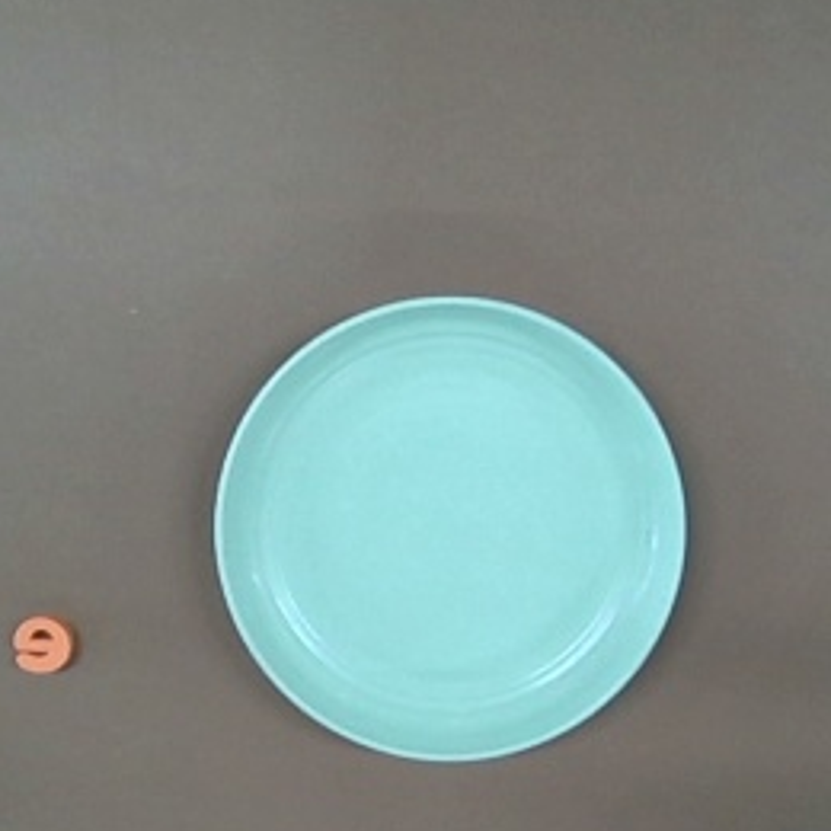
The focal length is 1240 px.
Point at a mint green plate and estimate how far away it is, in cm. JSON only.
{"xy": [452, 525], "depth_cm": 54.3}
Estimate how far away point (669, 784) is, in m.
0.567
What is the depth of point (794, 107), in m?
0.516
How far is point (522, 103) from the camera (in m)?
0.518
